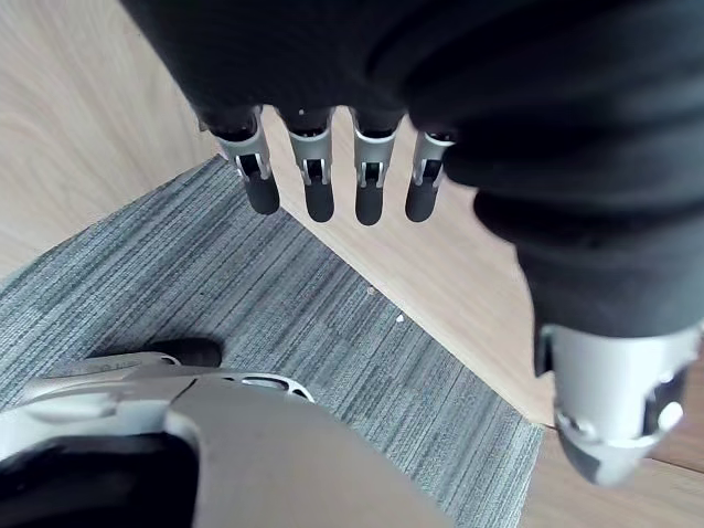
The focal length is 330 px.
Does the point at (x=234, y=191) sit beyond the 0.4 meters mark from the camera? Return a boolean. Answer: True
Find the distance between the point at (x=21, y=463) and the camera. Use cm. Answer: Maybe 10.1 centimeters.
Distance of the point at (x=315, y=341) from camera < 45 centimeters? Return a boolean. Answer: False
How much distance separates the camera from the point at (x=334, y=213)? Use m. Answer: Around 0.592 meters.
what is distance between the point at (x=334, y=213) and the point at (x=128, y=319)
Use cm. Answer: It comes to 36.4 centimeters.
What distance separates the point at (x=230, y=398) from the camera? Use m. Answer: Estimated at 0.102 meters.
